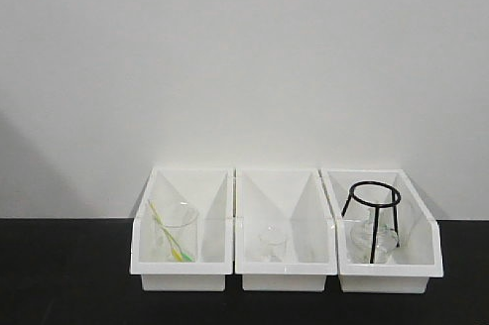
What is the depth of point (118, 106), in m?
0.867
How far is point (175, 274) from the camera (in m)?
0.740
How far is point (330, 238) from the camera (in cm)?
75.0
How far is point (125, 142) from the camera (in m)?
0.900
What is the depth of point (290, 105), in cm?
86.7
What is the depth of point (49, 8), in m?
0.810
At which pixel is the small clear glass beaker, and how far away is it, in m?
(272, 245), 0.873 m
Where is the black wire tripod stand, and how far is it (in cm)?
(371, 181), 91.1 cm
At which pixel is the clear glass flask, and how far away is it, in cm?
(361, 246), 84.4 cm
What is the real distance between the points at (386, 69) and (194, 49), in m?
0.333
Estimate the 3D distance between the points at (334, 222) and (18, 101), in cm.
59.3
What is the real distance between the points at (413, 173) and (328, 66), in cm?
26.8
